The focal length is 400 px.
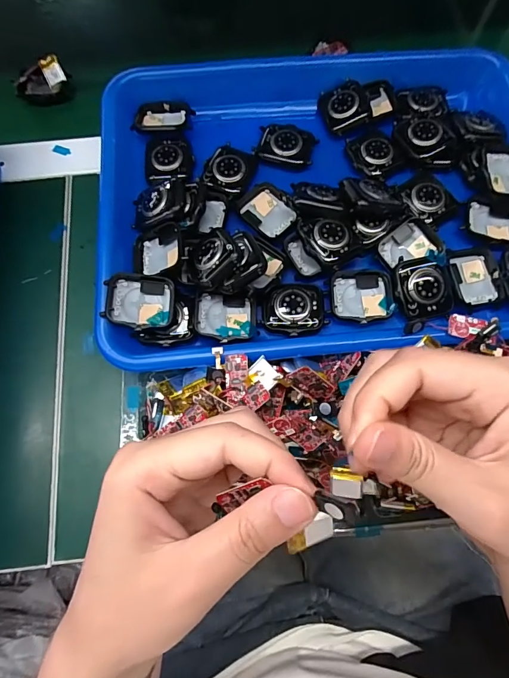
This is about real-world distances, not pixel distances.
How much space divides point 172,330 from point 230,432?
13.3 centimetres

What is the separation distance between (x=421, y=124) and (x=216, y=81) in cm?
16.5

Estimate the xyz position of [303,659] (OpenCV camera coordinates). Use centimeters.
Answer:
(3.8, 24.7, 30.6)

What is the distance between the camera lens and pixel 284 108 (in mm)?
332

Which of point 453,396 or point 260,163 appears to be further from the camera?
point 260,163

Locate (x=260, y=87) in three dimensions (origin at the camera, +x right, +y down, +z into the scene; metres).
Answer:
(0.005, -0.206, 0.323)

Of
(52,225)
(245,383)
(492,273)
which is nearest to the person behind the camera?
(245,383)

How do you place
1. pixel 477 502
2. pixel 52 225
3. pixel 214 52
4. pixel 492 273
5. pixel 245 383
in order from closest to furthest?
pixel 477 502
pixel 245 383
pixel 492 273
pixel 52 225
pixel 214 52

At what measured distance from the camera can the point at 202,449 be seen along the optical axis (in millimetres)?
145

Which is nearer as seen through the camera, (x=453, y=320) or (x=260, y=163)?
(x=453, y=320)

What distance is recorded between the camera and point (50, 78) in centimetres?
35.4

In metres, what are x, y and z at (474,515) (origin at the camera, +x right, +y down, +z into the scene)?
(0.077, 0.062, 0.138)

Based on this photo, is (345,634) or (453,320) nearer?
(453,320)

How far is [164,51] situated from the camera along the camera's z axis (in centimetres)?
117.6

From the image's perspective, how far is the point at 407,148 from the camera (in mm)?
304

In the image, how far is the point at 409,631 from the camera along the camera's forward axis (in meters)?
0.342

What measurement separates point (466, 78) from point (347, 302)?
0.233 meters

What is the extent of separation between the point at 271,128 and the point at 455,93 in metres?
0.170

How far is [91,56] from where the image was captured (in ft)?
4.089

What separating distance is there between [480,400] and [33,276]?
303 millimetres

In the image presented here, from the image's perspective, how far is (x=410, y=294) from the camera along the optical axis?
26.8 cm

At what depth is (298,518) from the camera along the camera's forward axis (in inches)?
5.17

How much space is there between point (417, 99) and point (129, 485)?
1.167ft
